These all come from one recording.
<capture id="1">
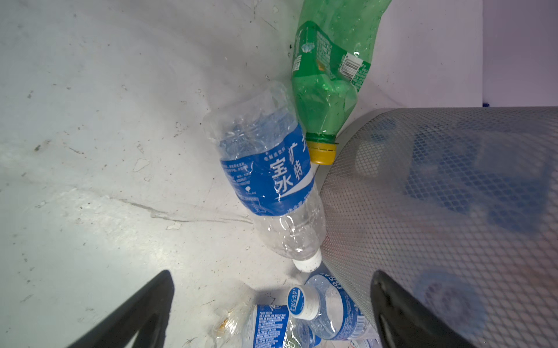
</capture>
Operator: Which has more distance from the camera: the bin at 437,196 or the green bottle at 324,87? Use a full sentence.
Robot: For the green bottle at 324,87 versus the bin at 437,196, the deeper object is the green bottle.
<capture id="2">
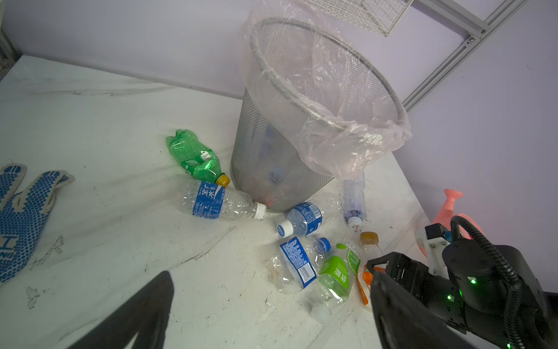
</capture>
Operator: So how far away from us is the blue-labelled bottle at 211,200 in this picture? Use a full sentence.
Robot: The blue-labelled bottle at 211,200 has a depth from the camera of 357 mm.
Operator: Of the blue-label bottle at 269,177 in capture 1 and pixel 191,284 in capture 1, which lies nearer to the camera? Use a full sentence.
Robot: Between the blue-label bottle at 269,177 in capture 1 and pixel 191,284 in capture 1, the one closer to the camera is the blue-label bottle at 269,177 in capture 1.
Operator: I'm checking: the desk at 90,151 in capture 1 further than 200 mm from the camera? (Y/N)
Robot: N.
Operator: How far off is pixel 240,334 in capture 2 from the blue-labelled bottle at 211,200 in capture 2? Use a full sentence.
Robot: The 3D distance between the blue-labelled bottle at 211,200 in capture 2 and pixel 240,334 in capture 2 comes to 211 mm.
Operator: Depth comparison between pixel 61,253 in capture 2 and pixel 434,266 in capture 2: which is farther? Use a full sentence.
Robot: Between pixel 61,253 in capture 2 and pixel 434,266 in capture 2, the greater distance from the camera belongs to pixel 434,266 in capture 2.
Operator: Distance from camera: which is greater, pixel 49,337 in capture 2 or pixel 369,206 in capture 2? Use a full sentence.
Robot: Out of pixel 49,337 in capture 2 and pixel 369,206 in capture 2, the one further from the camera is pixel 369,206 in capture 2.
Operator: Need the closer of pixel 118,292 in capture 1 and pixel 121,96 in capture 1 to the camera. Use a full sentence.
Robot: Of pixel 121,96 in capture 1 and pixel 118,292 in capture 1, the one nearer the lens is pixel 121,96 in capture 1.
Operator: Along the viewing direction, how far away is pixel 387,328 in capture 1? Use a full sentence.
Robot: The camera sees pixel 387,328 in capture 1 at a depth of 84 mm.
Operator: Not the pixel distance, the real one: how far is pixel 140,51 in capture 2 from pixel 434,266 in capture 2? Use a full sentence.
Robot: distance from pixel 140,51 in capture 2 to pixel 434,266 in capture 2 is roughly 784 mm
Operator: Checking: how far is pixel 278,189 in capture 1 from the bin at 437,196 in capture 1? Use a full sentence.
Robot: The distance separating pixel 278,189 in capture 1 and the bin at 437,196 in capture 1 is roughly 98 mm.
